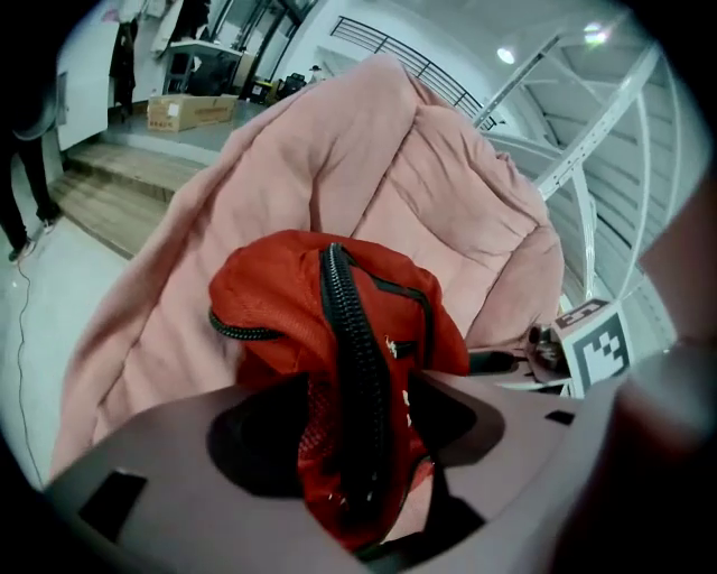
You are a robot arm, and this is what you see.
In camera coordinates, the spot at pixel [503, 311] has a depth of 0.303 meters.
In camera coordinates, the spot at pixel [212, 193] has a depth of 0.087 meters.
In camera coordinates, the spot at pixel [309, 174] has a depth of 0.146 meters.
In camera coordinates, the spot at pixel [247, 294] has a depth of 0.094 meters.
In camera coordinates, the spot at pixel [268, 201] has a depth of 0.119 meters.
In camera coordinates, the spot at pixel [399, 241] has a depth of 0.288 meters.
